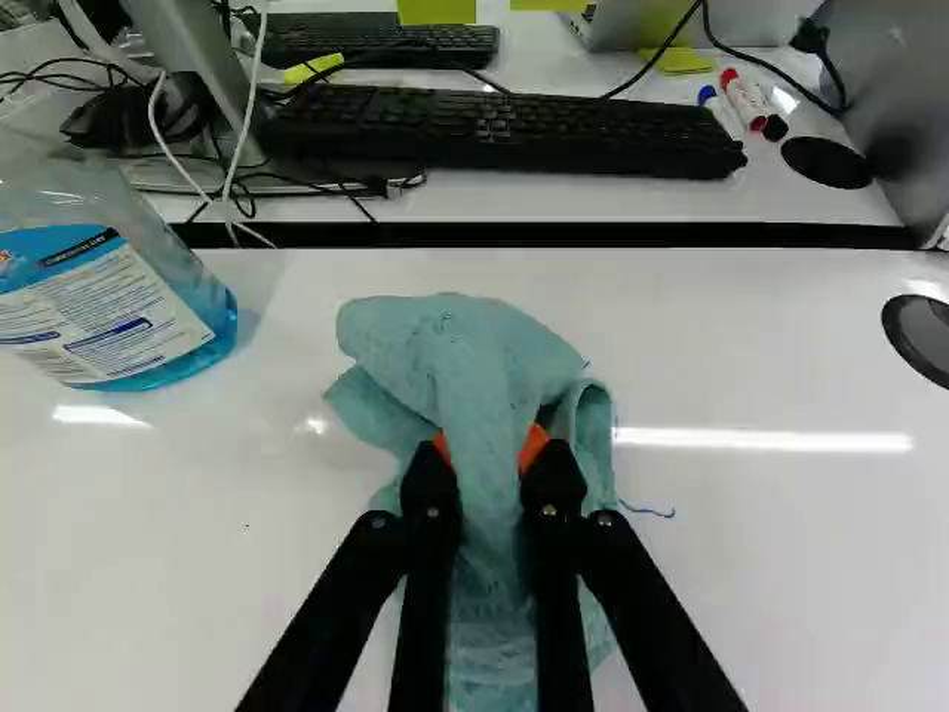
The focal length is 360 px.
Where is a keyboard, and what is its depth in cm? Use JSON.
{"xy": [426, 126], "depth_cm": 33.1}
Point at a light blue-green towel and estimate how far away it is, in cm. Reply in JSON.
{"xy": [460, 364], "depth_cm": 12.6}
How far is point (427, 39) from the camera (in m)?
0.461
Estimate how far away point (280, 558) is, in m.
0.188
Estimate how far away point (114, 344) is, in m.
0.197
